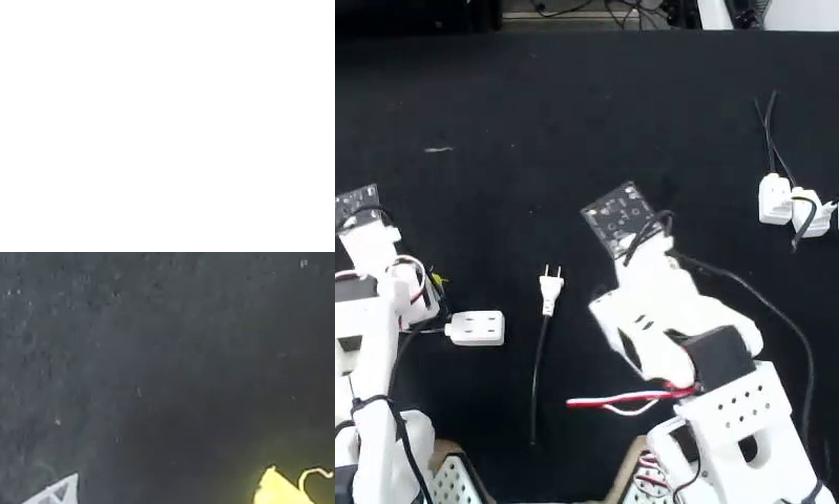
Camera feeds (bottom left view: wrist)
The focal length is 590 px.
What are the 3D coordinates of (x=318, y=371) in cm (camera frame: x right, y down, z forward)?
(3.9, -0.2, 15.4)

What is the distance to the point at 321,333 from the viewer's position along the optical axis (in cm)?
15.3

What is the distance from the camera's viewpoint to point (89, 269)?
14.4 cm

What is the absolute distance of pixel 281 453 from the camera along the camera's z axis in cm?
15.6

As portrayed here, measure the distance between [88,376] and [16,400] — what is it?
19 mm

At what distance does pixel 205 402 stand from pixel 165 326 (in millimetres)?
22

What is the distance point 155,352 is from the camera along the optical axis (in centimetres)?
14.9

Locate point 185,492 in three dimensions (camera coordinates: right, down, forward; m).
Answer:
(0.005, 0.030, 0.155)

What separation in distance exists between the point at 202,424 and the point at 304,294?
4.1 cm

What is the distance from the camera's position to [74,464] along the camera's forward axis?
0.492 ft

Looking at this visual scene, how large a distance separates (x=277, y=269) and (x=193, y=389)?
0.118 feet

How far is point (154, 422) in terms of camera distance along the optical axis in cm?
15.1

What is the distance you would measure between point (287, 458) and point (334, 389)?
0.02 meters

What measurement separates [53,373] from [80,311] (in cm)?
1.6

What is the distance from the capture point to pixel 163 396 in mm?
150

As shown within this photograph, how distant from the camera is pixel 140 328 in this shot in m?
0.15

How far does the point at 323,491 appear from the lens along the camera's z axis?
0.521ft

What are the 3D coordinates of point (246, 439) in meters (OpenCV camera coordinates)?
(0.021, 0.016, 0.155)
